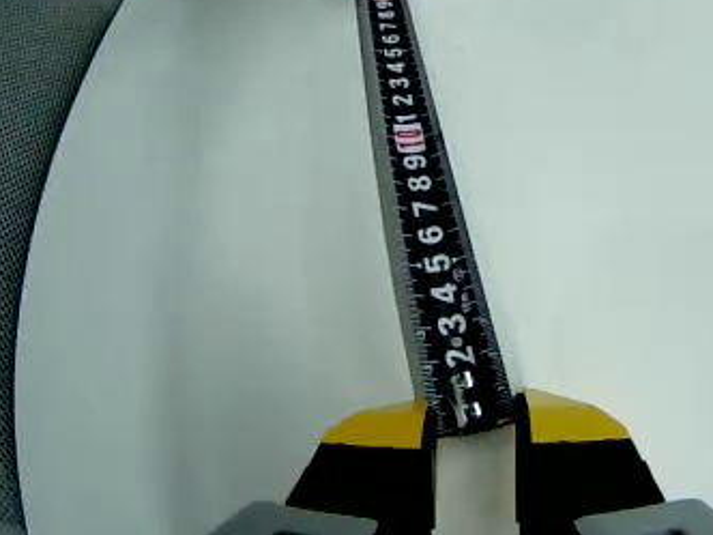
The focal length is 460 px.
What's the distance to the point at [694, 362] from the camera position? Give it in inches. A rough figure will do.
about 5 inches
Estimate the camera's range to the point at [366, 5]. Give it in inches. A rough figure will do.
about 8 inches
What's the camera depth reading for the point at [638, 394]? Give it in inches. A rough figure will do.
about 5 inches
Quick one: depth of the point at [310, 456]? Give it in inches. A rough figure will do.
about 5 inches
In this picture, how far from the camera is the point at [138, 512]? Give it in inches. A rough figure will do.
about 6 inches
